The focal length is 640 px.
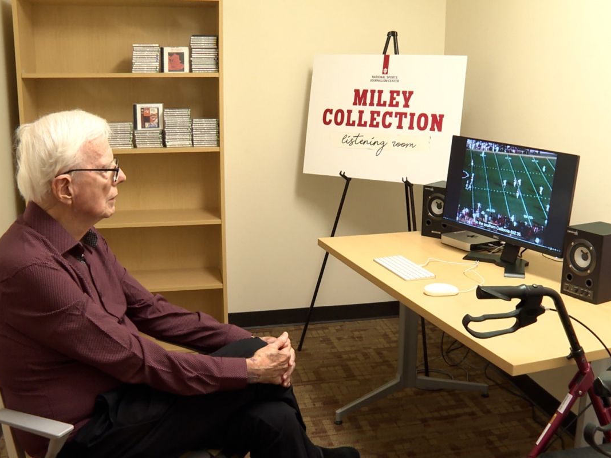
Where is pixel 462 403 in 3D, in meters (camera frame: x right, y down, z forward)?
(0.72, 0.80, 2.92)

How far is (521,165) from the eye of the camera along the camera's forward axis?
2.33m

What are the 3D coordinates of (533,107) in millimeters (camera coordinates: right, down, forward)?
(1038, -550, 2907)

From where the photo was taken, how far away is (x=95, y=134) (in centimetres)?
173

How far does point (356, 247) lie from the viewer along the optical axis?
273cm

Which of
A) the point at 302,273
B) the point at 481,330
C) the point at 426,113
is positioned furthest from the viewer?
the point at 302,273

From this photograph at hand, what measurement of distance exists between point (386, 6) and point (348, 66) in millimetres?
534

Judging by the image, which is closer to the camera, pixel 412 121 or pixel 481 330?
pixel 481 330

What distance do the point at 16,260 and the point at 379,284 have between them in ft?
4.01

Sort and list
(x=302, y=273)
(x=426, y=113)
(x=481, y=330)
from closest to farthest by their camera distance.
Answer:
(x=481, y=330) → (x=426, y=113) → (x=302, y=273)

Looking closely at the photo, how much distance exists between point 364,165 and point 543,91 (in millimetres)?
944

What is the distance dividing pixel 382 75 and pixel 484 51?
1.77 feet

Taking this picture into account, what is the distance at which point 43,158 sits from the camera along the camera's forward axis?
164cm

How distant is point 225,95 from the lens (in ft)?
11.4

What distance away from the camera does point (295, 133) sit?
3.63 meters

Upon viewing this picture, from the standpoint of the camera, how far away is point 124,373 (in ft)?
5.27

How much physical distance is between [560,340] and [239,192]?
2217 mm

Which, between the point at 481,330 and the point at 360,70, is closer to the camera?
the point at 481,330

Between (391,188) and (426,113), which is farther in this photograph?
(391,188)

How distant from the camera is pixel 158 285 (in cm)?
324

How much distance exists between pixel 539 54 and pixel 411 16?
1003mm

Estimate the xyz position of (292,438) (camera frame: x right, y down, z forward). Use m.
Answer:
(-0.04, 0.56, 1.71)

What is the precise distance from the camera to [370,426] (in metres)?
2.74
